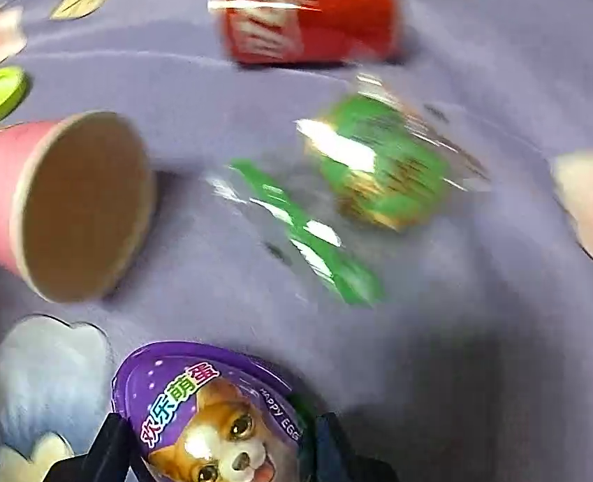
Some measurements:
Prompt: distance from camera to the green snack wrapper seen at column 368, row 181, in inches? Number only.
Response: 5.9

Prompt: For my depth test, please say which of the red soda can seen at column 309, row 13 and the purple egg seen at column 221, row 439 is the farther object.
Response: red soda can

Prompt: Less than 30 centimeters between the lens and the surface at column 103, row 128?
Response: Yep

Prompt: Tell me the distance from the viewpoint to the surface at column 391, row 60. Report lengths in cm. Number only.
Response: 22.9

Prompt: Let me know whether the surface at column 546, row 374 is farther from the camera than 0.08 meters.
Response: Yep

